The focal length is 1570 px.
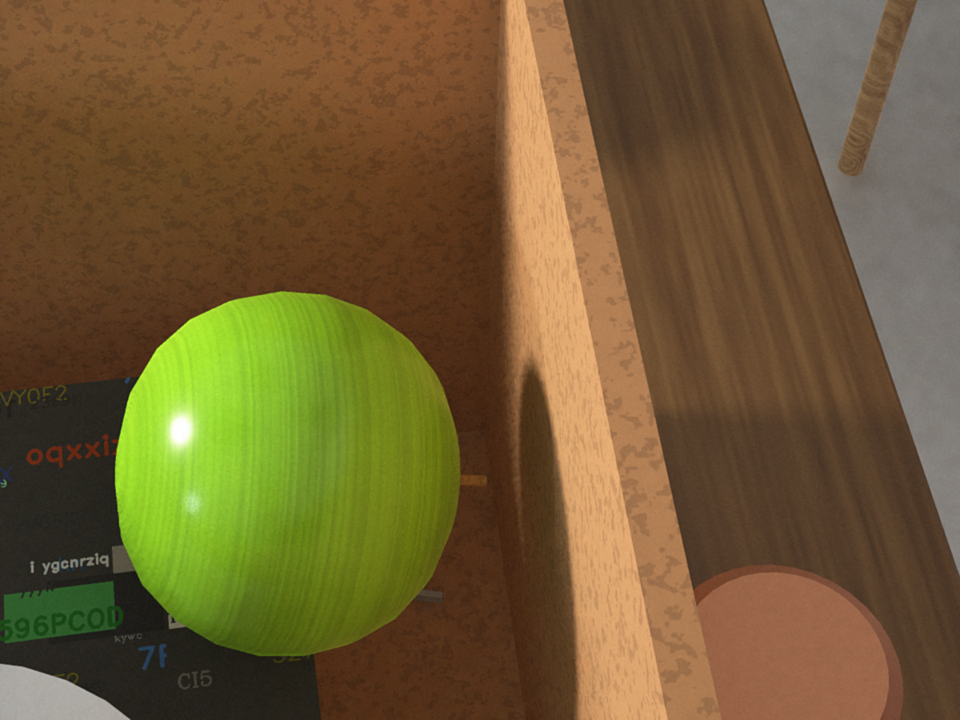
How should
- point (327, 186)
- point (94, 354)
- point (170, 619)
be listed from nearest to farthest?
point (170, 619) < point (327, 186) < point (94, 354)

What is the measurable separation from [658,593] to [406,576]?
10.1cm

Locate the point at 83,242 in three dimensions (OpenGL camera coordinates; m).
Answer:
(-0.107, 0.032, -0.425)

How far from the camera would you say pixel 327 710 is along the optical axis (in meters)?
0.468

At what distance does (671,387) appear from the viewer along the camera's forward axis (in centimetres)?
54.2

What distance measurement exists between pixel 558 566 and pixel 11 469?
0.147 metres

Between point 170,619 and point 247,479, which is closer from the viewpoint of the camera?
point 247,479

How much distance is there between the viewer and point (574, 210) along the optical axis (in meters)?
0.298

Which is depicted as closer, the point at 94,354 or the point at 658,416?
the point at 94,354

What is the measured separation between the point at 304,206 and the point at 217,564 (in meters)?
0.129

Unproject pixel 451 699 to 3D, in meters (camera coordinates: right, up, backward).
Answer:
(-0.009, -0.102, -0.471)

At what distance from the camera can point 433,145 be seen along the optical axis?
411 mm

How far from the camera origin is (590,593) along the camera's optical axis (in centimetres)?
31.0

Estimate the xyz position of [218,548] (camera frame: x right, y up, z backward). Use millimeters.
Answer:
(-54, -39, -325)

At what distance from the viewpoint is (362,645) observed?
481 millimetres

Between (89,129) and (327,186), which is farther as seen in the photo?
(327,186)

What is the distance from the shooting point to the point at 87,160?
40.0cm

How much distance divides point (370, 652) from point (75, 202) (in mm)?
164

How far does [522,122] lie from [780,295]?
238 mm

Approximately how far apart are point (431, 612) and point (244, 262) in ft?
0.414

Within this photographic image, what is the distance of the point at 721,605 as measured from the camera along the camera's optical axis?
346mm

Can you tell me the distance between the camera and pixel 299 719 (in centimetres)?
37.9

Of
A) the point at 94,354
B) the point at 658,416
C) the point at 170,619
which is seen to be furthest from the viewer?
the point at 658,416
